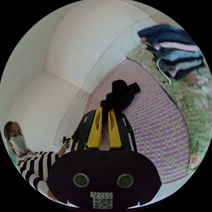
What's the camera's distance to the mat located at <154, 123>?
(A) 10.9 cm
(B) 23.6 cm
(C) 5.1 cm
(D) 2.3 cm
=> (B)
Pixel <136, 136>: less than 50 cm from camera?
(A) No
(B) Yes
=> (B)
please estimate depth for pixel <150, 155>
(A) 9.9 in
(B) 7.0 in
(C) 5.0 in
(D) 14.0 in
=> (B)
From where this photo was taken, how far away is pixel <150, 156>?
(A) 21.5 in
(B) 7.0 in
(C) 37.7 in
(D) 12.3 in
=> (B)
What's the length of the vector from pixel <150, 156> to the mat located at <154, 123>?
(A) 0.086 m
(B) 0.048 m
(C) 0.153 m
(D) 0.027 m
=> (C)
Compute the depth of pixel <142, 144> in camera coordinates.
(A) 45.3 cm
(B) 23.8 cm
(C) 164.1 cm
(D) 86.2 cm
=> (B)
